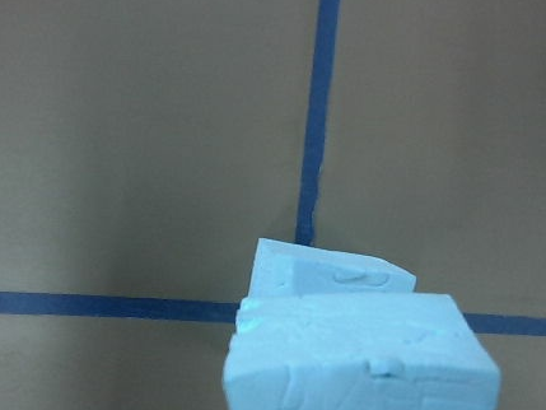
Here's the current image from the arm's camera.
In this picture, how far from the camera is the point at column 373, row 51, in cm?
Roughly 28.2 centimeters.
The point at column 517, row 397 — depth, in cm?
29.5 centimeters from the camera.
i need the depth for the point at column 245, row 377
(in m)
I'd say 0.126 meters.
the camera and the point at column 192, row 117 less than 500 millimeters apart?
Yes.
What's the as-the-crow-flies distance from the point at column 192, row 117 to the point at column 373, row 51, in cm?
It's about 9.1 centimeters.
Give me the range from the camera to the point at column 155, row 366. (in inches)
Roughly 11.1 inches.
